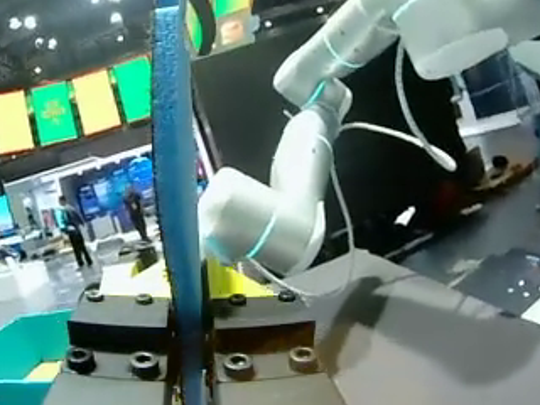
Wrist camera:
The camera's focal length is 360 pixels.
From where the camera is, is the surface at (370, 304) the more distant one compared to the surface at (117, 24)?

no

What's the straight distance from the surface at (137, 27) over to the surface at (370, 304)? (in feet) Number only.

22.8

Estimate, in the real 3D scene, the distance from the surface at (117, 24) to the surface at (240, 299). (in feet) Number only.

23.2

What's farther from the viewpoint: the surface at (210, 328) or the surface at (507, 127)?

surface at (507, 127)

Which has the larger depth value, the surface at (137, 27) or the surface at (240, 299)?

surface at (137, 27)

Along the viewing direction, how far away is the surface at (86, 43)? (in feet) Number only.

19.1

